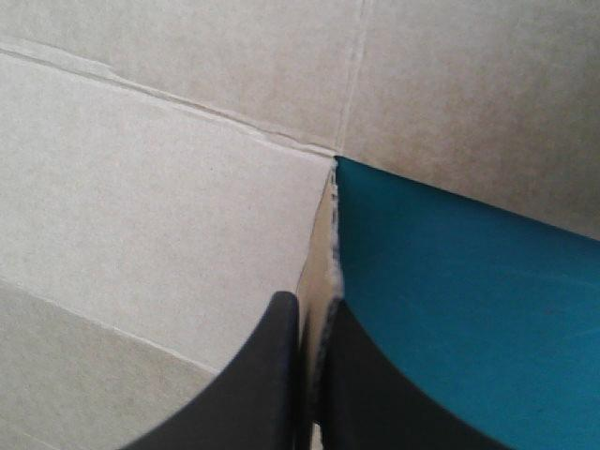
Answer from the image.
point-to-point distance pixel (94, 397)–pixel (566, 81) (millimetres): 256
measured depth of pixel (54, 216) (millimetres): 199
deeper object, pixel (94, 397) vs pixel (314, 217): pixel (94, 397)
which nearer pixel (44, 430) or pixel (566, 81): pixel (566, 81)
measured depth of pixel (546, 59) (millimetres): 120
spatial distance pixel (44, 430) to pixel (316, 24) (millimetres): 312
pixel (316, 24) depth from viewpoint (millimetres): 136
